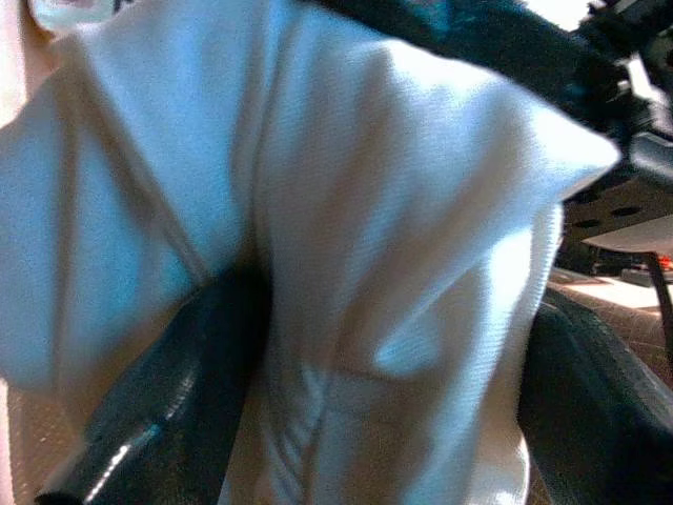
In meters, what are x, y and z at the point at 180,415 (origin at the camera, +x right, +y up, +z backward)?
(-0.023, -0.023, -0.061)

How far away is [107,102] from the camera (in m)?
0.07

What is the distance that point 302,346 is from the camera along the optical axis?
3.24 inches

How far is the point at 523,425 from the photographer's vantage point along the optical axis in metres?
0.08

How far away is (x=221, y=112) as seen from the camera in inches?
3.06

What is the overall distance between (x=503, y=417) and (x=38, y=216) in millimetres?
100

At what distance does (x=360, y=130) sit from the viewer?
6.9cm

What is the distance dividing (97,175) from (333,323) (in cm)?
5.4

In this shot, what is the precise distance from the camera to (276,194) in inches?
3.13

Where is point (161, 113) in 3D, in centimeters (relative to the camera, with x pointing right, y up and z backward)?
(-3.2, 2.5, -7.7)

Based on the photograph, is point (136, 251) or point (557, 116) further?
point (136, 251)

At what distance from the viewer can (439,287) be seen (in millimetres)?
67

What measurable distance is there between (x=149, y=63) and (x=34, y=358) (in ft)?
0.21

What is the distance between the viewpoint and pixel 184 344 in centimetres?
6.7

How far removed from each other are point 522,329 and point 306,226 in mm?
43

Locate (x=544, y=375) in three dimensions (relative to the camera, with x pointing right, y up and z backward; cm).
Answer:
(3.5, -2.1, -7.4)

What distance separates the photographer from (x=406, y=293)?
0.224ft

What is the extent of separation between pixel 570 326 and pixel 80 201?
0.305ft

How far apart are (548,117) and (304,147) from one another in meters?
0.04

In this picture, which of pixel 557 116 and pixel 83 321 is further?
pixel 83 321
